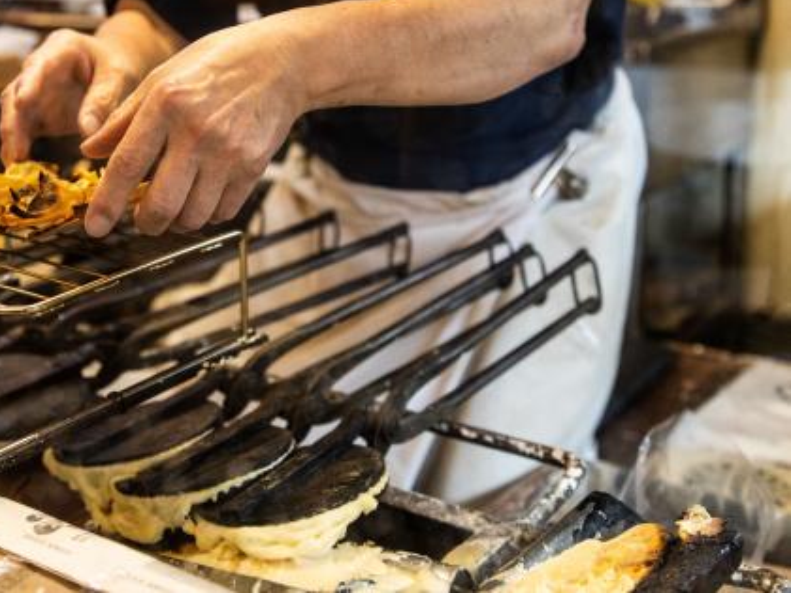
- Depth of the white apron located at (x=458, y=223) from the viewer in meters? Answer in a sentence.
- From the lens, the white apron located at (x=458, y=223) is about 1.28 m away.
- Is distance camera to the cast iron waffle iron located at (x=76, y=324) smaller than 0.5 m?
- no
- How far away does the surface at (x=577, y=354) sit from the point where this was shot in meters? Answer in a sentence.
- The surface at (x=577, y=354) appears at a camera distance of 1.31 m.
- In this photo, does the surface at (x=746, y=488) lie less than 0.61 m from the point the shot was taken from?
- no
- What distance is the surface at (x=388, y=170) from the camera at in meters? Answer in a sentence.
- The camera sees the surface at (x=388, y=170) at a depth of 1.30 m.
